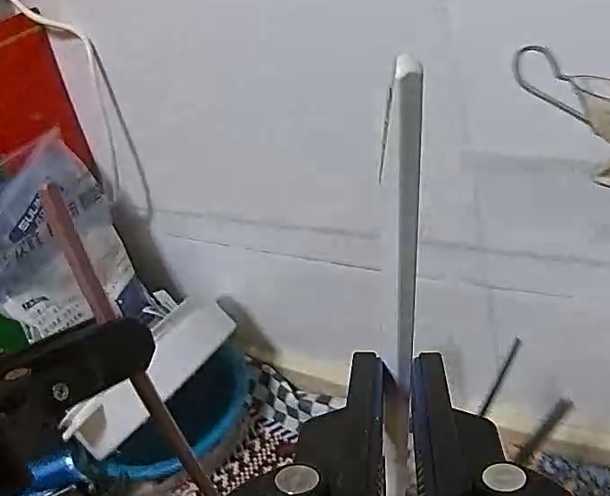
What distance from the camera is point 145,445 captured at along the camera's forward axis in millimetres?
480

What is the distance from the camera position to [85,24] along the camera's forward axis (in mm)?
444

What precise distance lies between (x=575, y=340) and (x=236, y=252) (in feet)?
0.975

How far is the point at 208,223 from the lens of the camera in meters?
0.497

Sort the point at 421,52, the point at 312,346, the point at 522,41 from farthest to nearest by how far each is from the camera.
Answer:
the point at 312,346
the point at 421,52
the point at 522,41

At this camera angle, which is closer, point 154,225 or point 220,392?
point 220,392

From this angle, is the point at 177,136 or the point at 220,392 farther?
the point at 220,392

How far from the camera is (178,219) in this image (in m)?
0.524

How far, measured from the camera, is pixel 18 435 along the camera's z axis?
0.359 feet

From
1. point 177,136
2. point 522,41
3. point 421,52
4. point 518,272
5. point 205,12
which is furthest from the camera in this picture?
point 177,136

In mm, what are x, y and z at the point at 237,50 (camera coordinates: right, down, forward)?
(-49, -133, 358)

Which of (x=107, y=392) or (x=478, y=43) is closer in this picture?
(x=478, y=43)

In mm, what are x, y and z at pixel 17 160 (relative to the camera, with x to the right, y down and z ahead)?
(-273, -79, 463)

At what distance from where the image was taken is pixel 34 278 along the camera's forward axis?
420 millimetres

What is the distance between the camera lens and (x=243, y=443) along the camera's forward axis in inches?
20.37

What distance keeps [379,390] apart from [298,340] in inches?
16.54

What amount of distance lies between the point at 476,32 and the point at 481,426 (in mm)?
223

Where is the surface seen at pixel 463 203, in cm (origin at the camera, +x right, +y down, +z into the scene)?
(9.5, -2.7, 32.1)

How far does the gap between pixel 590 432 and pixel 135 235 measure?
49.8 cm

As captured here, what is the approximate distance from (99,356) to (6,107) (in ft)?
1.459

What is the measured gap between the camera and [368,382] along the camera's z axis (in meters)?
0.105

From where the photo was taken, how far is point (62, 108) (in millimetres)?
523

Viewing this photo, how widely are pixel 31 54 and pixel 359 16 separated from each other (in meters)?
0.373
